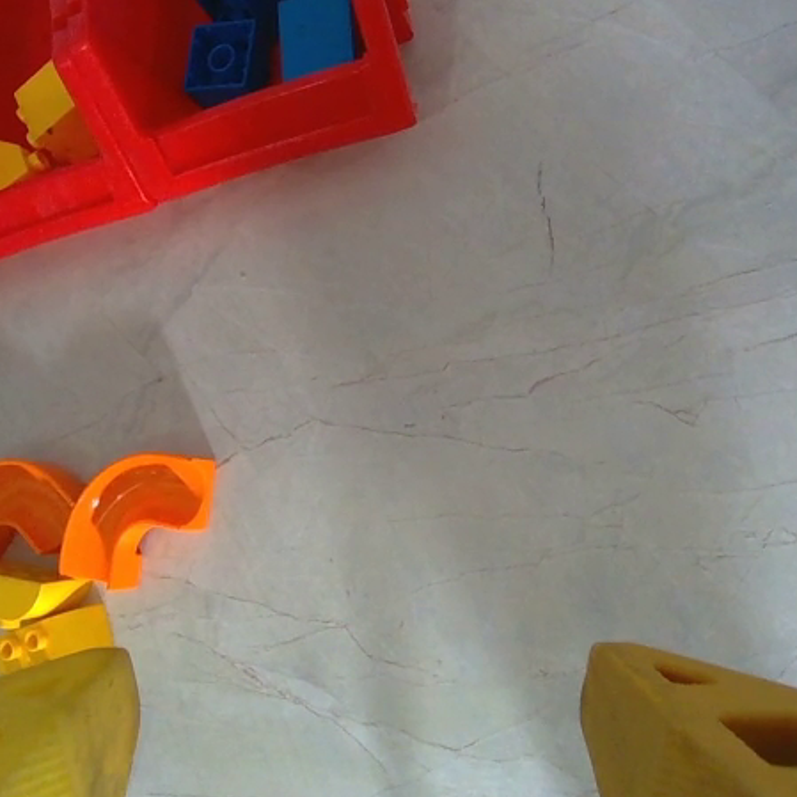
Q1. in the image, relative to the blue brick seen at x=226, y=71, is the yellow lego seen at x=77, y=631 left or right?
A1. left

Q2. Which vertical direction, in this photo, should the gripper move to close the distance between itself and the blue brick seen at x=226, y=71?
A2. up

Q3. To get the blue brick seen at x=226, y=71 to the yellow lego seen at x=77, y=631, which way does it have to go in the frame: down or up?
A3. down

